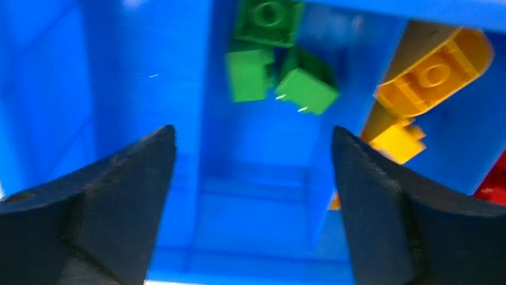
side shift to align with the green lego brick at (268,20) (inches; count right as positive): 0.3
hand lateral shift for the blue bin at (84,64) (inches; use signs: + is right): -4.3
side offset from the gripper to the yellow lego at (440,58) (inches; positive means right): 3.7
